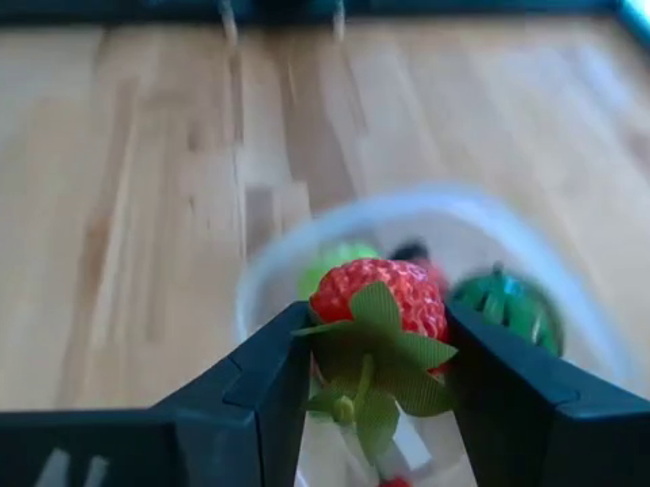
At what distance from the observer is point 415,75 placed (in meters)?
0.397

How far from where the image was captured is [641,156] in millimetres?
343

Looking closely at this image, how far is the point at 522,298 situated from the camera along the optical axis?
0.190 m

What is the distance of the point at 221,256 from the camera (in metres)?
0.275

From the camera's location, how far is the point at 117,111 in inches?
13.89

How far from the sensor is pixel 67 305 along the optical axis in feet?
0.828

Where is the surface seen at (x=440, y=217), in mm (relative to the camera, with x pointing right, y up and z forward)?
(79, 18, 298)

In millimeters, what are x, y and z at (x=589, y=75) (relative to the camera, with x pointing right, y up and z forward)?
(253, 161, 409)

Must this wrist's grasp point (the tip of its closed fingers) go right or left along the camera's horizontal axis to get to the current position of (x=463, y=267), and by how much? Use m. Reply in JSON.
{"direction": "right", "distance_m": 0.073}

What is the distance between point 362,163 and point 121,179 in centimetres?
17.2

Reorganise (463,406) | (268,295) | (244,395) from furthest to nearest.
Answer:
(268,295) > (463,406) > (244,395)

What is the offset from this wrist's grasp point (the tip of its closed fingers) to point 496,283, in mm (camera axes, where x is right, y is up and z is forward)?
(63, 1, 87)

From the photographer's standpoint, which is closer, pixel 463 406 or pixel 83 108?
pixel 463 406

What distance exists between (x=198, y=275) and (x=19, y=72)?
0.275 meters

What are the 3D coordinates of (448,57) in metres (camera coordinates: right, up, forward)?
(0.119, 0.179, 0.418)

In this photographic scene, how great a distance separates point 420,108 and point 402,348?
0.317 meters

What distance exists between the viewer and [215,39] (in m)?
0.418

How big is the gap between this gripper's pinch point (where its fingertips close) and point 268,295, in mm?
159

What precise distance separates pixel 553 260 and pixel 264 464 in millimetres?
267

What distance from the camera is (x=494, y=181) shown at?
31.9 centimetres

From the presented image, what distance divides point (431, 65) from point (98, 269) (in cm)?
33.1

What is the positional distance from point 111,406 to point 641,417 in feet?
0.772

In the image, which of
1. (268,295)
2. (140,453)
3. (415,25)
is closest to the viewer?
(140,453)

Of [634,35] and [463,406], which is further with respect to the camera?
[634,35]

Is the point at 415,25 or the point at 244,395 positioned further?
the point at 415,25

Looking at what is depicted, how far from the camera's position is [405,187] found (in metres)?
0.315

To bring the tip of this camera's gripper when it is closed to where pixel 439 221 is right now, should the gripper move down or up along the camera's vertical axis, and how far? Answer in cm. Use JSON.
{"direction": "up", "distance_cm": 3.4}
